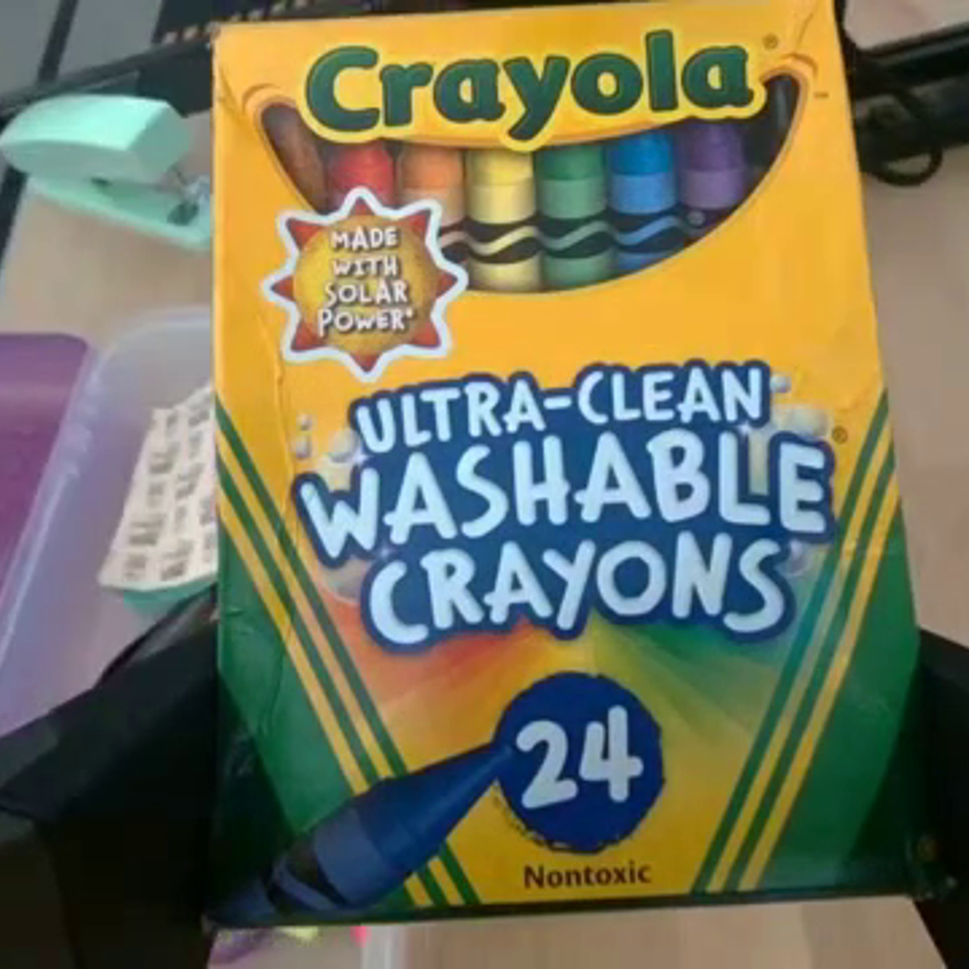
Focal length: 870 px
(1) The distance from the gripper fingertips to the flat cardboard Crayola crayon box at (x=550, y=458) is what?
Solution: 3.1 cm.
